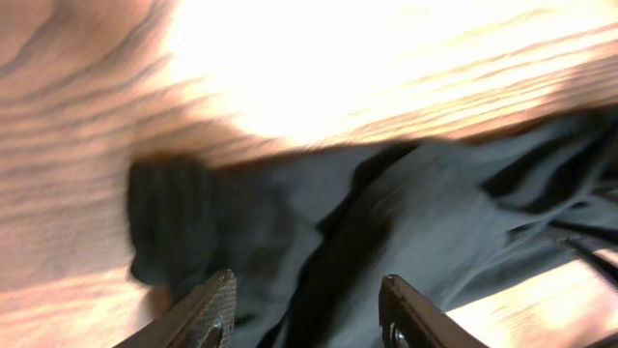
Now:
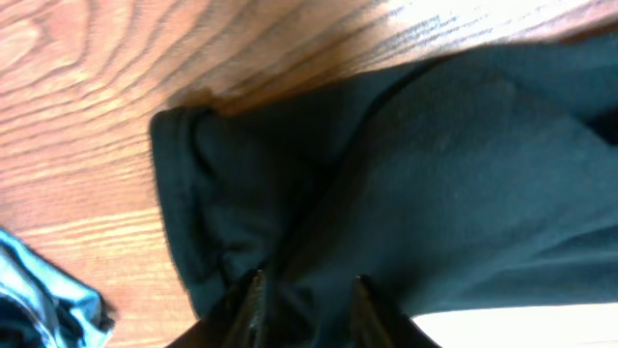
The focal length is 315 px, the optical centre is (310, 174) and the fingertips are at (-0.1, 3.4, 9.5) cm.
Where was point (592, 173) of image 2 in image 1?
[493, 226]
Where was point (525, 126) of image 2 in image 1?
[466, 198]
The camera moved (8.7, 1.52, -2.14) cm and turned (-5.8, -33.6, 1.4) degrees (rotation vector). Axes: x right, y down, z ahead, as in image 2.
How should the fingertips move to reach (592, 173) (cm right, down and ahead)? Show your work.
Match in image 1: (493, 226)
Lens distortion: small
Without the rotation = (493, 226) rotated by (5.8, 33.6, -1.4) degrees = (941, 213)
Parallax in x = 941 - 592 = 349 px
Pixels from centre = 941 - 310 = 631 px
Depth = (focal length · move right - pixels from centre · move ahead) / parallax = (315 · 8.7 - 631 · (-2.14)) / 349 = (2740.5 - (-1350.34)) / 349 = 4090.84 / 349 = 11.7 cm
Right of the camera = (x - centre x) · depth / focal length = (592 - 310) · 11.7 / 315 = 10.5 cm
Down from the camera = (y - centre y) · depth / focal length = (173 - 174) · 11.7 / 315 = 0.0 cm
From the fingertips = (right, down, depth) - fingertips = (10.5, 0.0, 11.7) - (-0.1, 3.4, 9.5) = (10.6, -3.4, 2.2) cm
Between the fingers? no
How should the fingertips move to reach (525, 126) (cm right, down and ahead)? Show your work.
Match in image 1: (466, 198)
Lens distortion: small
Without the rotation = (466, 198) rotated by (5.8, 33.6, -1.4) degrees = (854, 161)
Parallax in x = 854 - 525 = 329 px
Pixels from centre = 854 - 310 = 544 px
Depth = (focal length · move right - pixels from centre · move ahead) / parallax = (315 · 8.7 - 544 · (-2.14)) / 329 = (2740.5 - (-1164.16)) / 329 = 3904.66 / 329 = 11.9 cm
Right of the camera ≈ 8.3 cm
Down from the camera ≈ -1.9 cm
From the fingertips = (right, down, depth) - fingertips = (8.3, -1.9, 11.9) - (-0.1, 3.4, 9.5) = (8.4, -5.3, 2.4) cm
Between the fingers? no
